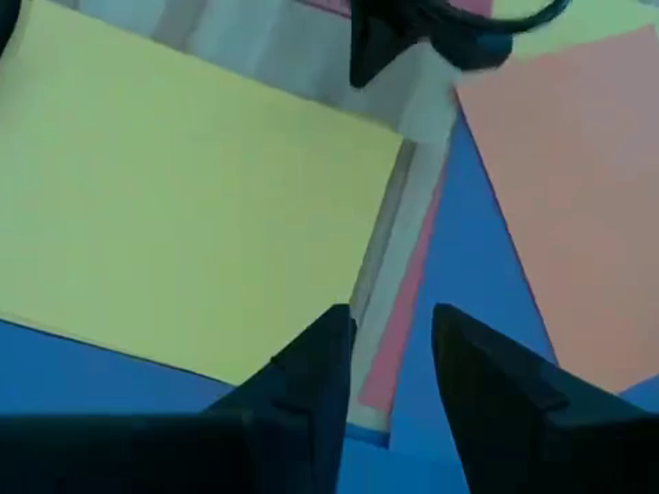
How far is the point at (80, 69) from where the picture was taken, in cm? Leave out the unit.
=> 36.1
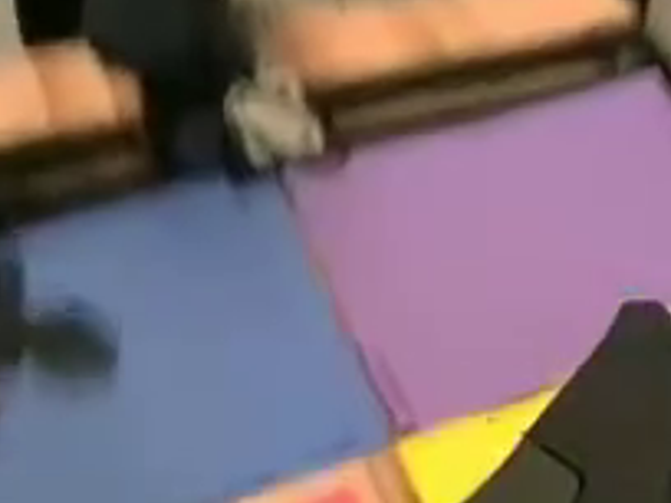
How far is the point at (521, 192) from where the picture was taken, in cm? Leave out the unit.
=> 76.0
